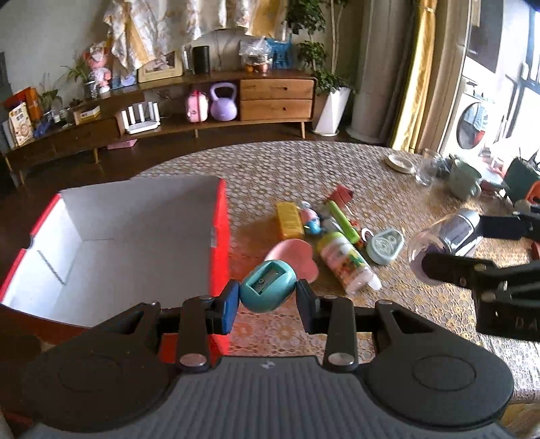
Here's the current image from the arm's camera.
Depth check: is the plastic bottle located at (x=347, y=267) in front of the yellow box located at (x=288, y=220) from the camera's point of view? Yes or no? yes
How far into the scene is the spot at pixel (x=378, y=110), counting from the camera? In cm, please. about 161.5 cm
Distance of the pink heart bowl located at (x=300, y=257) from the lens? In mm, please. about 345 mm
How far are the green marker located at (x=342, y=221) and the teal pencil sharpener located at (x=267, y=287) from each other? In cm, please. about 26.6 cm
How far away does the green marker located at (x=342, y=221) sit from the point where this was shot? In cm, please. about 38.1 cm
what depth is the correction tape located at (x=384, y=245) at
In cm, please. about 36.1 cm
